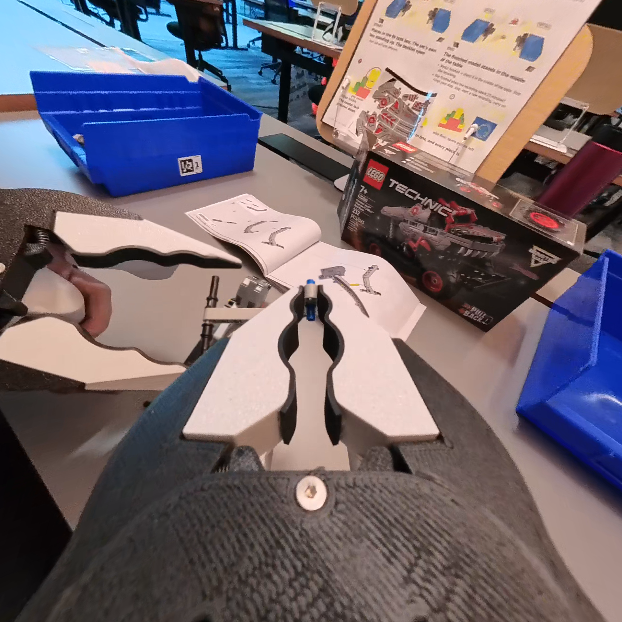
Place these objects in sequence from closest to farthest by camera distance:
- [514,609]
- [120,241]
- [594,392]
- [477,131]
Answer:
[514,609]
[120,241]
[594,392]
[477,131]

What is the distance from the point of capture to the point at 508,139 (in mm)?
364

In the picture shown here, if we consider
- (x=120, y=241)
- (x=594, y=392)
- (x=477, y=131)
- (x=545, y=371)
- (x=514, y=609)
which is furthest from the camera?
(x=477, y=131)

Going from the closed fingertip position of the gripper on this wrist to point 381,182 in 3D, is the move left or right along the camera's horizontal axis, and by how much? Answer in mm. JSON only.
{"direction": "right", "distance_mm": 95}

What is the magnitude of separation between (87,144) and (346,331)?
1.448 feet

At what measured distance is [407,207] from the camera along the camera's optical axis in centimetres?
34.7

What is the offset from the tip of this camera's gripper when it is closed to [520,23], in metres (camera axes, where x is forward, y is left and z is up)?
(0.187, -0.272, 0.360)

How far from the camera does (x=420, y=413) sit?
0.068 meters

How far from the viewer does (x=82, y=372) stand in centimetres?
12.8

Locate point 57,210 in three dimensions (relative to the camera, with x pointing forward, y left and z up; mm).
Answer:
(144, 140, 56)

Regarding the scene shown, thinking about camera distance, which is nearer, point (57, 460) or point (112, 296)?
point (57, 460)

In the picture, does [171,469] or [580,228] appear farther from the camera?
[580,228]

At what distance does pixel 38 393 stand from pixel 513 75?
648 millimetres

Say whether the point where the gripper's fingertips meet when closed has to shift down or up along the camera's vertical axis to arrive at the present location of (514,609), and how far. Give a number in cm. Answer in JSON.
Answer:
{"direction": "down", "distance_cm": 5.7}

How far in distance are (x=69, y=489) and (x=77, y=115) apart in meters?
0.574

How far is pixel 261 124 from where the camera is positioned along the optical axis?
72.3 cm

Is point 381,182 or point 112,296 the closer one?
point 112,296

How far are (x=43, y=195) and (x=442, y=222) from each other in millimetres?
367

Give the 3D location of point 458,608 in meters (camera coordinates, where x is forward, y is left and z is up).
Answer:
(0.038, -0.021, -0.043)

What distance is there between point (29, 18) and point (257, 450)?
162.5 centimetres

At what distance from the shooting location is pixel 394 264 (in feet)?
1.333

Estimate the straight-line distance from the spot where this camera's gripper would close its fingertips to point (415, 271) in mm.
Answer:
285

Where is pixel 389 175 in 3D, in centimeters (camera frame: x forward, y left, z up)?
(34.1, -10.3, 17.7)

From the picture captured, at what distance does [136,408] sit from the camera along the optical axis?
23.0 cm

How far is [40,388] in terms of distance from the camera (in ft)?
0.396

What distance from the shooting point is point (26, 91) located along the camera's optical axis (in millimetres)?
525

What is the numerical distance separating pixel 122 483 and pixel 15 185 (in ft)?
1.830
